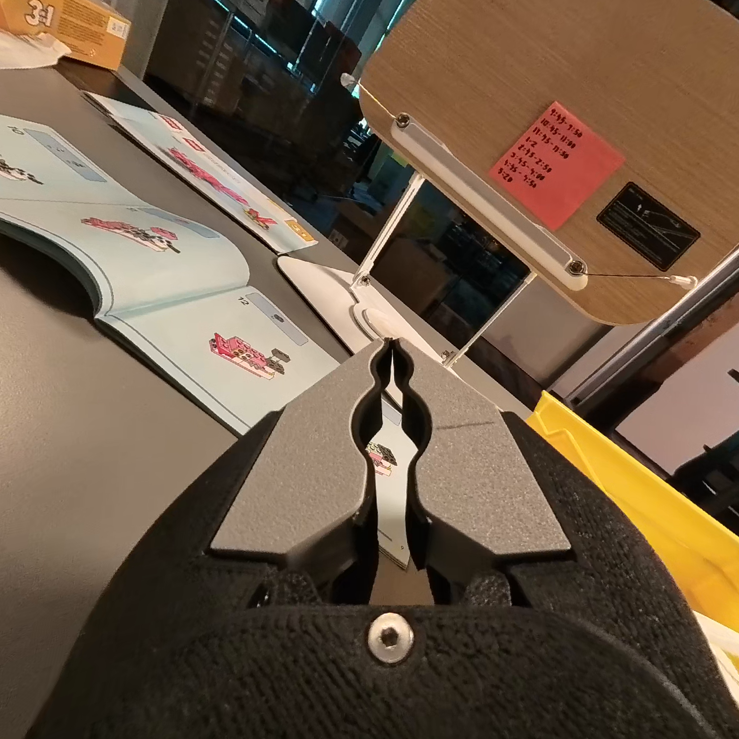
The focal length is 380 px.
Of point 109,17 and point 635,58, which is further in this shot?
point 109,17

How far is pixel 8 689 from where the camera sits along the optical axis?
0.096m

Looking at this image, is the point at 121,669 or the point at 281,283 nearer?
the point at 121,669

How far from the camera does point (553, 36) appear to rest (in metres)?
0.311

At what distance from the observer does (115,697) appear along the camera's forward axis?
1.96 inches

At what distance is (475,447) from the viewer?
0.276 feet

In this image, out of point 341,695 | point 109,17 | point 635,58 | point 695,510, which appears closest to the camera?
point 341,695

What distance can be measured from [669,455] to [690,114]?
517.2 cm

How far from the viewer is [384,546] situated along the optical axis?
0.192 meters

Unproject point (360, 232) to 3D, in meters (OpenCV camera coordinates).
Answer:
(-0.056, -1.045, 2.929)

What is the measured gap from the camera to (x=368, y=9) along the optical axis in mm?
4659

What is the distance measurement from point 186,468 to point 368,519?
0.089 meters

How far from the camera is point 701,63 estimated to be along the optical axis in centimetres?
28.3

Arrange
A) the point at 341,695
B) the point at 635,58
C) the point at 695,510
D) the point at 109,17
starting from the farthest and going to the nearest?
the point at 109,17, the point at 635,58, the point at 695,510, the point at 341,695

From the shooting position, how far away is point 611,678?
4.4cm

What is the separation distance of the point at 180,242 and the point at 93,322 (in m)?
0.081

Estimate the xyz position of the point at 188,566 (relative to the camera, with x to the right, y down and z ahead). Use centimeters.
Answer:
(-3.0, 3.3, 6.4)

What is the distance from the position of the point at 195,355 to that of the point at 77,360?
2.05 inches

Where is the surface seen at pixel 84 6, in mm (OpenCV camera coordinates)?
(-295, -377, 421)

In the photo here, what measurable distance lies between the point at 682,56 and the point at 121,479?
0.465 m

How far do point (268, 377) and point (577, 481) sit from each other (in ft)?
0.640

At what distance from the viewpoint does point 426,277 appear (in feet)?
9.141
